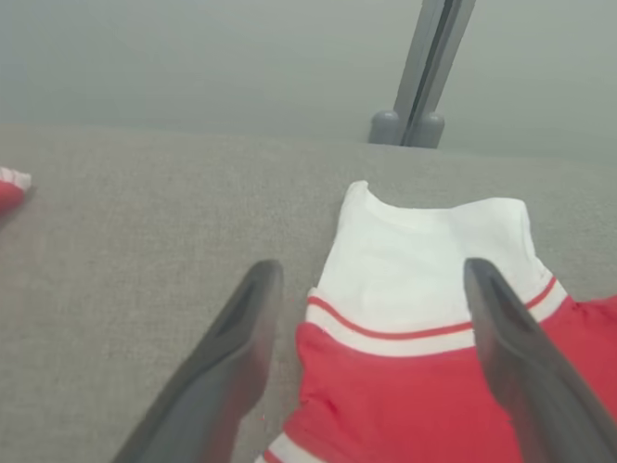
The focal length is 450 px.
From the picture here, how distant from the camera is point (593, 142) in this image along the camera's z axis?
725mm

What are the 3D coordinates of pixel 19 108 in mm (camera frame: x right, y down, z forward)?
(-368, -159, 649)

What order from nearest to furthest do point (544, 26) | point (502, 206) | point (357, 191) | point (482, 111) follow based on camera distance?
point (502, 206), point (357, 191), point (544, 26), point (482, 111)

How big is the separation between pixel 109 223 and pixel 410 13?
1.572 ft

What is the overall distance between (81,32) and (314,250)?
0.48 meters

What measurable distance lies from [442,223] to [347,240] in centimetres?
6.4

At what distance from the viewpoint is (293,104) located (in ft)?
2.17

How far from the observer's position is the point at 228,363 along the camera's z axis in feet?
0.26

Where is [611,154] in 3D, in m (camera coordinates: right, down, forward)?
(0.538, -0.139, 0.739)

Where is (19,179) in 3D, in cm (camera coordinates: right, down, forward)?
(-15.2, -2.8, 26.9)

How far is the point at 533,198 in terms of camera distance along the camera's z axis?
33.5cm

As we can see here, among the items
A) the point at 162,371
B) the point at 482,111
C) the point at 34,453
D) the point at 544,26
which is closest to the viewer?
the point at 34,453

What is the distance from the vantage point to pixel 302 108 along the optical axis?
2.183 ft

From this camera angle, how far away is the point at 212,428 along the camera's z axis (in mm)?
69

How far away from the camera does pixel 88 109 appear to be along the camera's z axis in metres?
0.66

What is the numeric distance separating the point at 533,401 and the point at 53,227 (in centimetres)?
25.4

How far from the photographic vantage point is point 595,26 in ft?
1.93

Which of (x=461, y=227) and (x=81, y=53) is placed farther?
(x=81, y=53)

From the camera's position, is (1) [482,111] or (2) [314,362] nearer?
(2) [314,362]

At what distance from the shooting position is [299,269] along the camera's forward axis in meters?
0.25

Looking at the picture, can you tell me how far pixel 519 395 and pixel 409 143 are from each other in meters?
0.68

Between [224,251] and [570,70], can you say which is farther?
[570,70]

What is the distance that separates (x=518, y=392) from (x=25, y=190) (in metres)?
0.28
